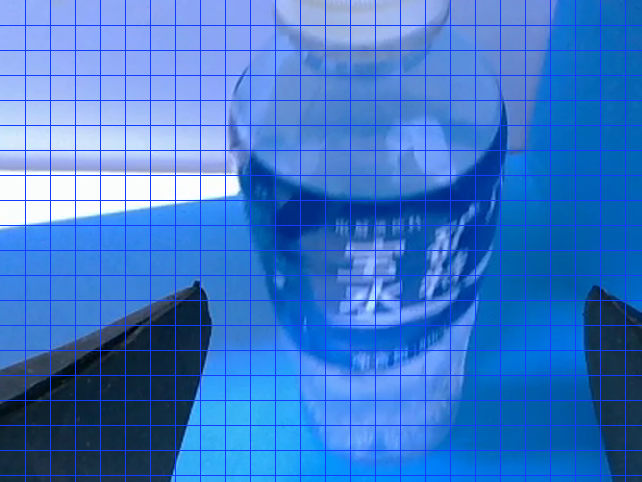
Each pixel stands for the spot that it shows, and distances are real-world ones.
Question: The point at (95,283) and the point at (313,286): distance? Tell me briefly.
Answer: ~20 cm

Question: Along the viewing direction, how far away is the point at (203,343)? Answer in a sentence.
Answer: It's roughly 15 cm from the lens.

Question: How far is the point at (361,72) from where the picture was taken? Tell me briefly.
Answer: About 12 cm from the camera.

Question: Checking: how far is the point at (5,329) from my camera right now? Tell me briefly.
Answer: About 30 cm.

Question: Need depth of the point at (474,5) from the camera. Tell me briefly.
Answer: Close to 28 cm.

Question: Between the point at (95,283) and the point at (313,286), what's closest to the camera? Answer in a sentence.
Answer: The point at (313,286) is nearer the lens.

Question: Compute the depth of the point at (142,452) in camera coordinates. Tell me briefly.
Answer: Somewhere near 12 cm.

